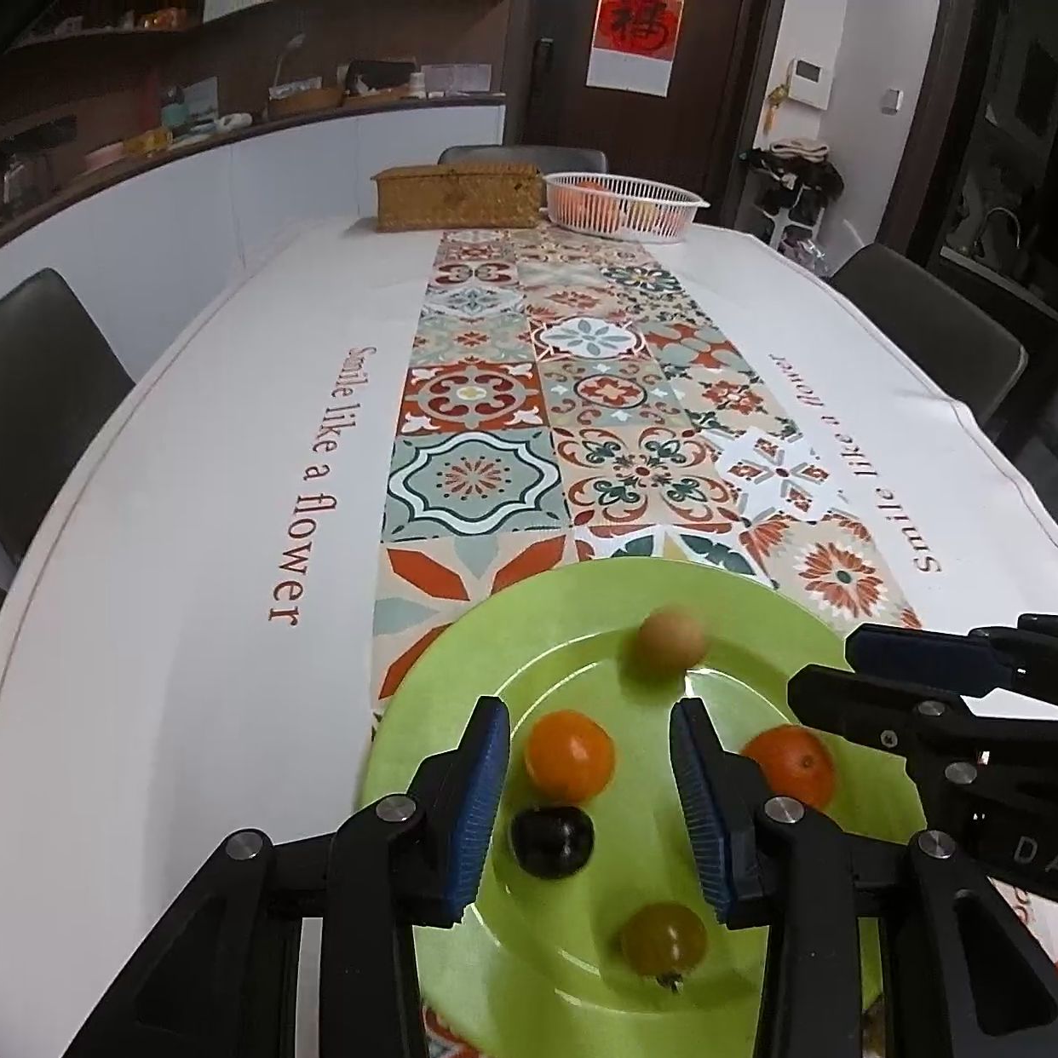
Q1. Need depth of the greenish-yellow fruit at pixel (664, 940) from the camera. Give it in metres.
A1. Depth: 0.131 metres.

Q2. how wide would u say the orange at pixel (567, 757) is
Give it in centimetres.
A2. I'd estimate 3.0 centimetres.

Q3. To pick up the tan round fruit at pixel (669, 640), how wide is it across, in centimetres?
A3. I'd estimate 2.8 centimetres.

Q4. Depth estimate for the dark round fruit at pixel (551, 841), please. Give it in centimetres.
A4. 15.1 centimetres or so.

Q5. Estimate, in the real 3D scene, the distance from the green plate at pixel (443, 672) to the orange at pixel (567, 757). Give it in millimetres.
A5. Roughly 60 millimetres in a straight line.

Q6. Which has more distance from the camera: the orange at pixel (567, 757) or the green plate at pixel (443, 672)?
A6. The farther one is the green plate.

